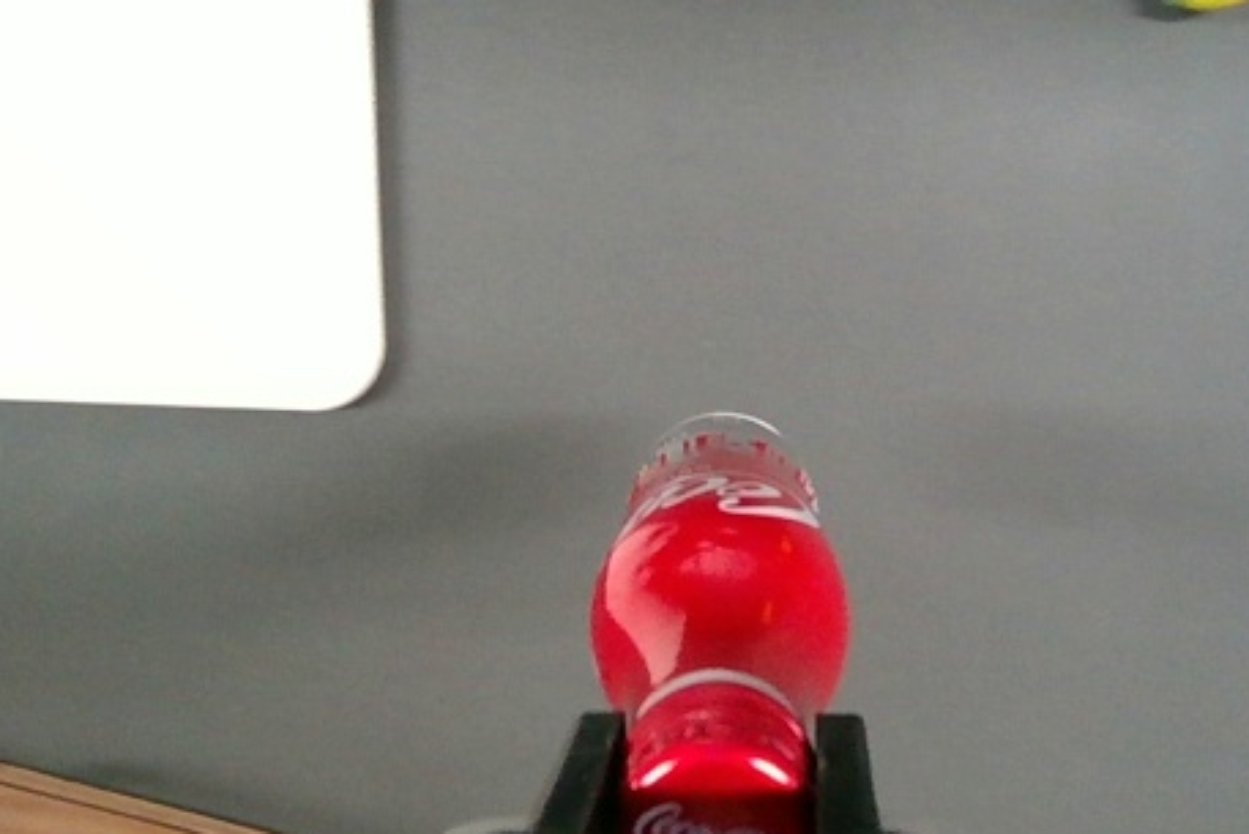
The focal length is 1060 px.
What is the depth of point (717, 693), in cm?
13.5
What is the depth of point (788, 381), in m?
0.52
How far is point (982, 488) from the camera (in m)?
0.54
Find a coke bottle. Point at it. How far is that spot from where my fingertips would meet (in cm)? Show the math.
Where the fingertips would meet: at (706, 773), depth ≈ 15.5 cm
Coke bottle: at (720, 622), depth ≈ 16.6 cm
Ahead = object depth - fingertip depth = 16.6 - 15.5 = 1.1 cm
Right of the fingertips ≈ 0.2 cm
Down from the fingertips ≈ -2.0 cm
Total distance = sqrt(ahead^2 + right^2 + down^2) = sqrt(1.1^2 + 0.2^2 + (-2.0)^2) = 2.3 cm
